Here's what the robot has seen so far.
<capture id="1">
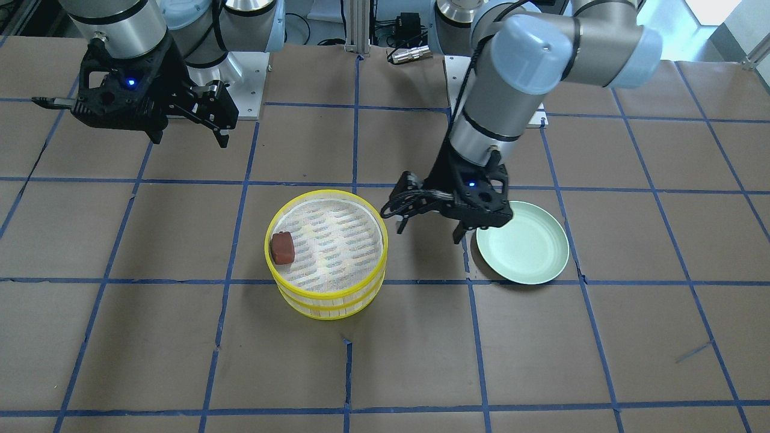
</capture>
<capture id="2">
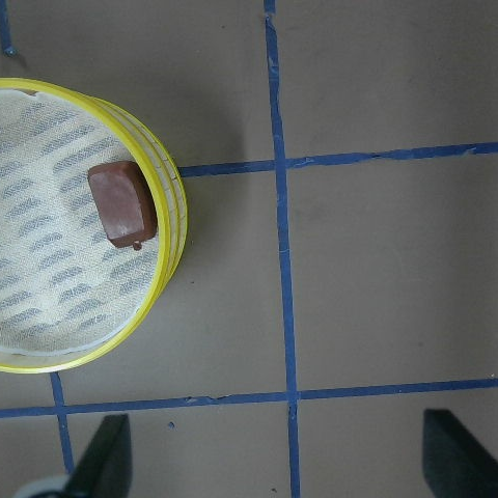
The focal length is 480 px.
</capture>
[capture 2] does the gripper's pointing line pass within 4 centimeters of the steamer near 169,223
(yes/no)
no
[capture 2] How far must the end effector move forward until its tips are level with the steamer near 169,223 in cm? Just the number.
21.1
